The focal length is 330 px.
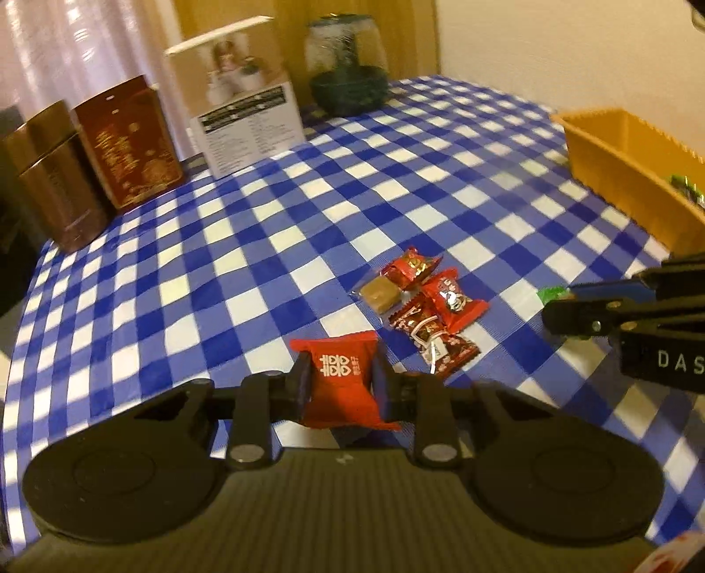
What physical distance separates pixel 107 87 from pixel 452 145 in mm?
1232

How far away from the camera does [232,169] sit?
0.389 metres

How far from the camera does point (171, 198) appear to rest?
37.5cm

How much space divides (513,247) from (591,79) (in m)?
0.398

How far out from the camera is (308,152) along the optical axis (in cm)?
38.9

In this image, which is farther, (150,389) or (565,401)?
(150,389)

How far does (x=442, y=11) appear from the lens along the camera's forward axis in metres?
0.489

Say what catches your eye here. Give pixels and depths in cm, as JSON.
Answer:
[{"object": "red candy", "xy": [343, 379], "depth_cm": 13.9}]

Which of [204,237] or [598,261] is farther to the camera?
[204,237]

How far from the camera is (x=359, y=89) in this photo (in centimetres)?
42.7

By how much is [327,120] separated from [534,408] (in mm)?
481

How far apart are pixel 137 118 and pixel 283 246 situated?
0.265 metres

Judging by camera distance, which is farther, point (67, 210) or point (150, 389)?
point (67, 210)

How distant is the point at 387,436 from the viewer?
0.152m

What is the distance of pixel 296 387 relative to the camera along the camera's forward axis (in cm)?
10.2

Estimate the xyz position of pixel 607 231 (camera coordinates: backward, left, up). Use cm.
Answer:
(-22.2, -23.8, 4.2)

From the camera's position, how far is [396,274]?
210 millimetres

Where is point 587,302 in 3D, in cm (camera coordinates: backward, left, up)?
(-12.2, -11.5, -1.1)
